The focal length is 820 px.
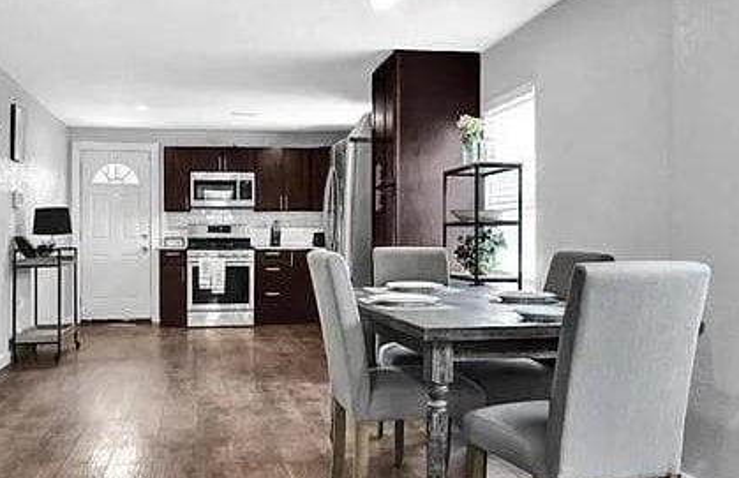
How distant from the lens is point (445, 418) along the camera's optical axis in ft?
7.87

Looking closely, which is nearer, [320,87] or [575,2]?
[575,2]

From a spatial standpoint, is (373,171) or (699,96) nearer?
(699,96)

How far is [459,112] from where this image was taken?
563cm

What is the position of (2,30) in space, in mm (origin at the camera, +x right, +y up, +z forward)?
(-2253, 1278, 4944)

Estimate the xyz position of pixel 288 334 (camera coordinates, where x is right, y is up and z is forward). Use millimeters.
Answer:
(-832, -974, 8358)

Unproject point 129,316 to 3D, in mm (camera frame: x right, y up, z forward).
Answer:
(-2788, -902, 9429)

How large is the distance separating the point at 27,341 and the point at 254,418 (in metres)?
2.85

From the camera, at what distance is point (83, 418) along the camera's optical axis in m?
4.41

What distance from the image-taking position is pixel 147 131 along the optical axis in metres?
9.54

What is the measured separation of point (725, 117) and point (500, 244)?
195 centimetres

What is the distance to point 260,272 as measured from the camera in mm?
9176

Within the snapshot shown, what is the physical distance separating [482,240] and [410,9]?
4.53 feet

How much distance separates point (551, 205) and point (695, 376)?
5.07ft

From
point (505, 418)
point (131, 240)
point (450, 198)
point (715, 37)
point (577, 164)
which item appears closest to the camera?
point (505, 418)

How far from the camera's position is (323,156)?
9.52m

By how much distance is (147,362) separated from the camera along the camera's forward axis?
6429mm

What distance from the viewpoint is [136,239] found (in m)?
9.45

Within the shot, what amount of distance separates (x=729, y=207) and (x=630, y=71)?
97 cm

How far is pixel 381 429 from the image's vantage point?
421 cm

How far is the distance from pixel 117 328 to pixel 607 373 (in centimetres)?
745

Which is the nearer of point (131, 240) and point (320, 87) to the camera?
point (320, 87)

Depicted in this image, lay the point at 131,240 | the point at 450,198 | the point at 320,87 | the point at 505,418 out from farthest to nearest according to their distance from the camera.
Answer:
the point at 131,240, the point at 320,87, the point at 450,198, the point at 505,418
